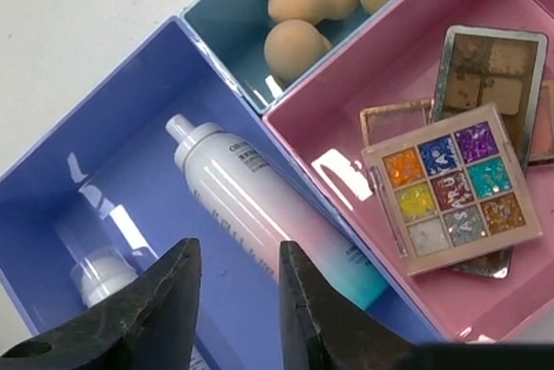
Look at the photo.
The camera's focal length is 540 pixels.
* **fingertip-to-multicolour palette near x=448, y=178 lateral offset:** Right 0.102 m.
* **end effector approach offset of the gradient bottle near x=248, y=196:** 0.102 m.
